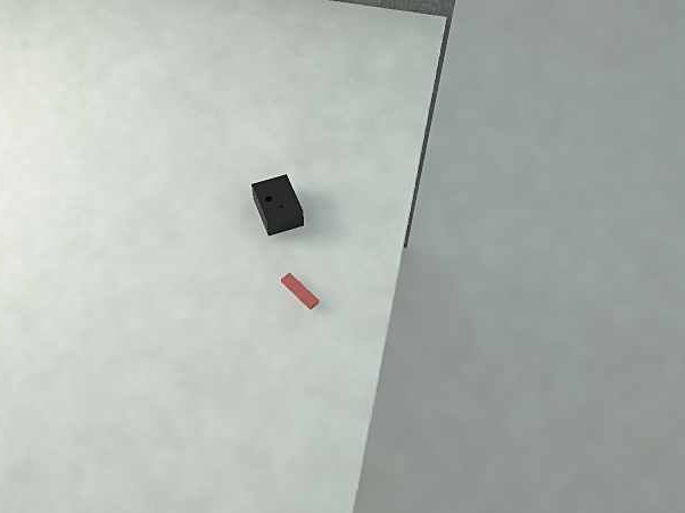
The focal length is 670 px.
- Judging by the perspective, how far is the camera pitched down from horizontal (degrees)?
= 56
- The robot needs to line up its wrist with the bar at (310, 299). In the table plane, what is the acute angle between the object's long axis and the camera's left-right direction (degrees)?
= 46
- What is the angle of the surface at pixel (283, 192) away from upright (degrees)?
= 90
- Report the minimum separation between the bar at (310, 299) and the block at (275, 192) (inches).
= 3
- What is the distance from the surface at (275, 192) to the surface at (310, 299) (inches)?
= 7
